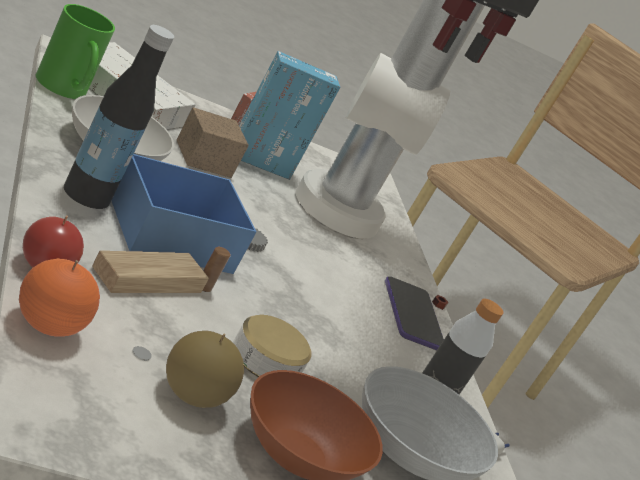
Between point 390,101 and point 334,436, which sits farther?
point 390,101

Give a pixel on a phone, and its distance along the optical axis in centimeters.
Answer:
(414, 313), 157.5 centimeters

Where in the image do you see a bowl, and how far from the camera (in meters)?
[427, 425], 1.348 meters

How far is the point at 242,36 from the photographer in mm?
4257

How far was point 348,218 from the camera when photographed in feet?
5.50

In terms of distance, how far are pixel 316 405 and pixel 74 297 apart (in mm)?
286

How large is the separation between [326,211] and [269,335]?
0.42 meters

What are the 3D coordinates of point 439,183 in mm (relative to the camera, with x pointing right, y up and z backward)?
(265, 125, -2599)

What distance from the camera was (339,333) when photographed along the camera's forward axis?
1.45 meters

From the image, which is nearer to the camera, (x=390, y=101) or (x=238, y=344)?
(x=238, y=344)

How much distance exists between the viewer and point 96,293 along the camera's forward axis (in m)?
1.15

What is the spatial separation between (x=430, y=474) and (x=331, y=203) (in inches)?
21.74

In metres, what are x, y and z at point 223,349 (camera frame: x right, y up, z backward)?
(-0.095, -0.108, -1.157)

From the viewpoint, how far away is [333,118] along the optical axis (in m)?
3.99

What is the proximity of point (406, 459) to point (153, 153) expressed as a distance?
0.59 meters

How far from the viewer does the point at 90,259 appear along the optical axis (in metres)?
1.32

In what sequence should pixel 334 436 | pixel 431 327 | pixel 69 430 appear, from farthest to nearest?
pixel 431 327, pixel 334 436, pixel 69 430

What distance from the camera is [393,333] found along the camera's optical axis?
1.52m

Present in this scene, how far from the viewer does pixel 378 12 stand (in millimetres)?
5514
